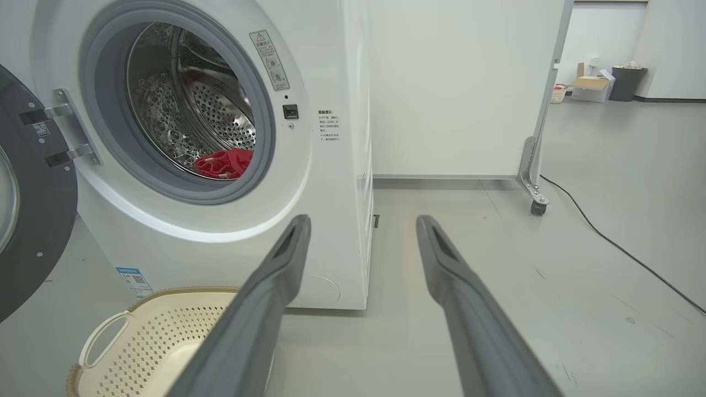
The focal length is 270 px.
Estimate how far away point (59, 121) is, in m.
0.426
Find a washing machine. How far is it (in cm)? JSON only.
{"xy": [185, 103], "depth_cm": 74.5}
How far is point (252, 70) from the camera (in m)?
0.379
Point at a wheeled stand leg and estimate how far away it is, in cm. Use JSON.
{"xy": [538, 208], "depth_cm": 90.4}
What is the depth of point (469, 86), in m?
0.871
